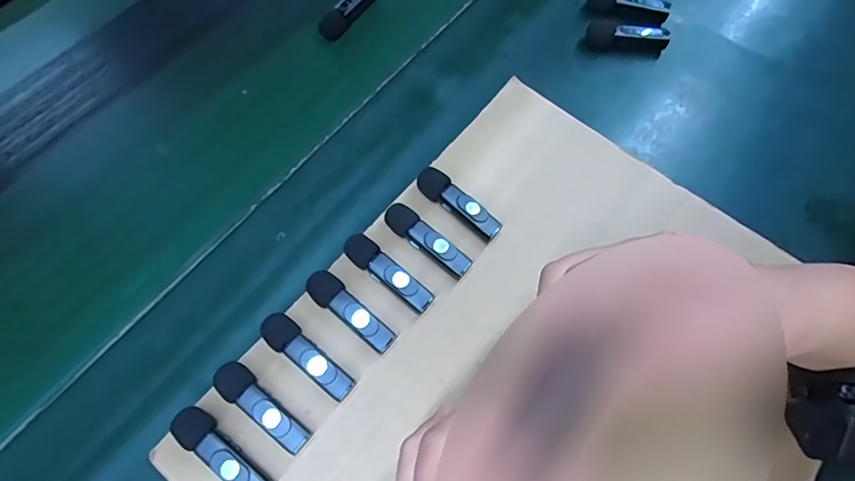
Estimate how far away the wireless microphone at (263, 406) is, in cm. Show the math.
Edge pixels: (219, 367), (301, 448)
Actual span across the view ≈ 6.5 cm
Apparent span = √((301 − 219)² + (448 − 367)²) = 115 px
Focal length ≈ 500 px
Distance from the camera = focal length × actual span ÷ apparent span = 500 × 6.5 ÷ 115 = 28.3 cm
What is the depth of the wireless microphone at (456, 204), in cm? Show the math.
Edge pixels: (420, 172), (497, 234)
Actual span across the view ≈ 6.7 cm
Apparent span = √((497 − 420)² + (234 − 172)²) = 99 px
Distance from the camera = focal length × actual span ÷ apparent span = 500 × 6.7 ÷ 99 = 33.8 cm
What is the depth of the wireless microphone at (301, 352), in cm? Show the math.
Edge pixels: (264, 320), (350, 390)
Actual span across the view ≈ 6.6 cm
Apparent span = √((350 − 264)² + (390 − 320)²) = 111 px
Distance from the camera = focal length × actual span ÷ apparent span = 500 × 6.6 ÷ 111 = 29.7 cm
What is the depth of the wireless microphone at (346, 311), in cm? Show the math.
Edge pixels: (311, 275), (387, 349)
Actual span across the view ≈ 6.6 cm
Apparent span = √((387 − 311)² + (349 − 275)²) = 106 px
Distance from the camera = focal length × actual span ÷ apparent span = 500 × 6.6 ÷ 106 = 31.1 cm
